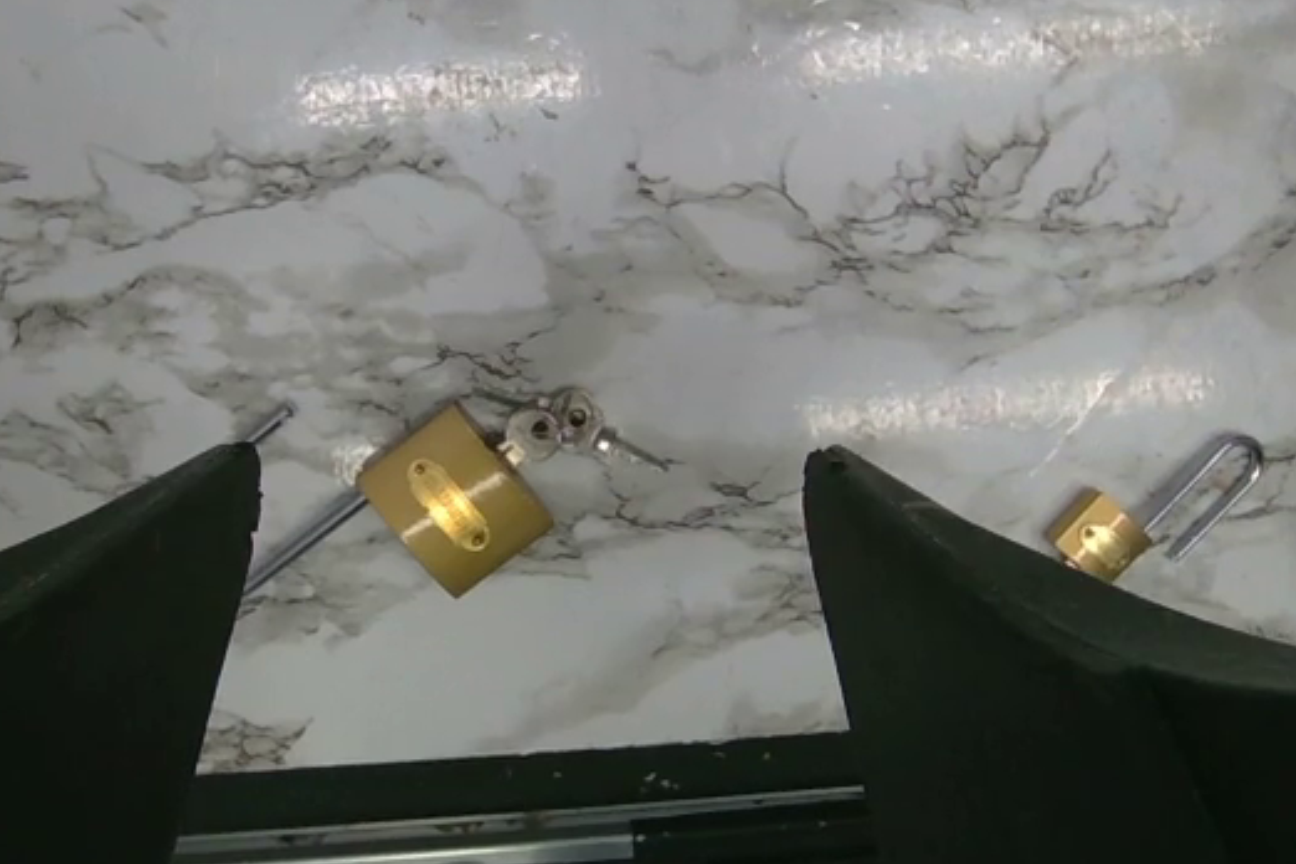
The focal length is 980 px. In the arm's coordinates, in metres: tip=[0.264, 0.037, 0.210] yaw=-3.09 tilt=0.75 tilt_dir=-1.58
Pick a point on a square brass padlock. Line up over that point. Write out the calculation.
Square brass padlock: at (445, 487)
Going straight down, the gripper lands at: (526, 325)
Error right in the image: about -0.029 m
Error up in the image: about -0.054 m
Image right, in the arm's axes = (cos(yaw), sin(yaw)) = (cos(-3.09), sin(-3.09)) = (-0.999, -0.052)
Image up, in the arm's axes = (-sin(yaw), cos(yaw)) = (0.052, -0.999)
Move = error right * image right + error up * image up = -0.029 * (-0.999, -0.052) + (-0.054) * (0.052, -0.999) = (0.026, 0.055) m
Target = tip + move = (0.264, 0.037) + (0.026, 0.055) = (0.290, 0.092) m
Distance to move = sqrt(0.026^2 + 0.055^2) = 0.061 m
Lined up already (within 0.02 m)? 0.061 >= 0.02, so no
